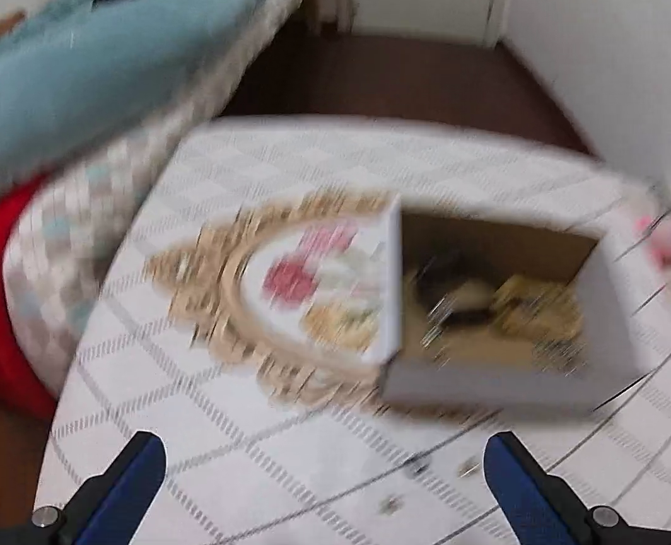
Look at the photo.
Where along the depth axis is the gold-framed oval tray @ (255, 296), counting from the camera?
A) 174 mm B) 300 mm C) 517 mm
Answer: B
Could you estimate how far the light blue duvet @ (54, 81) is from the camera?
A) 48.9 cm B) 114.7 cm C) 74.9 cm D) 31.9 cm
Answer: D
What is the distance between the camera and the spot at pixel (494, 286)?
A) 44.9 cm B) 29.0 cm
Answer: B
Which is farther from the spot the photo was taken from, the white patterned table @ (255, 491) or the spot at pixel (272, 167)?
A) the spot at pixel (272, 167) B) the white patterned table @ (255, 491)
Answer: A
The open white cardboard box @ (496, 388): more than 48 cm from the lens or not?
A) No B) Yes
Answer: A
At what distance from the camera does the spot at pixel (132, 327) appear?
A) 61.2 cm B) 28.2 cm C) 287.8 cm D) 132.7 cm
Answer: B
